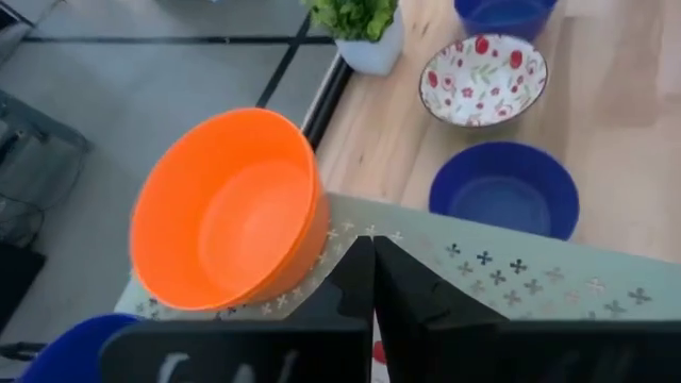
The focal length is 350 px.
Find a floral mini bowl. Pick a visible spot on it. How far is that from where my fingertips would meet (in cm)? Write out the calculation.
Where the fingertips would meet: pixel (375, 255), depth ≈ 11.0 cm
Floral mini bowl: pixel (483, 76), depth ≈ 39.5 cm
Ahead = object depth - fingertip depth = 39.5 - 11.0 = 28.5 cm
Right of the fingertips ≈ 15.1 cm
Down from the fingertips ≈ -15.6 cm
Distance = √(ahead² + right² + down²) = √(28.5² + 15.1² + (-15.6)²) = 35.8 cm
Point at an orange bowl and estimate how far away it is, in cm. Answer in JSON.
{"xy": [230, 225], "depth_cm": 23.1}
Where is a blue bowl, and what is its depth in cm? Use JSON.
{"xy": [502, 186], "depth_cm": 34.6}
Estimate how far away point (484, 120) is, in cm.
37.8
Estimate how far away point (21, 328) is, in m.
1.806
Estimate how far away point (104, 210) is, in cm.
198.9
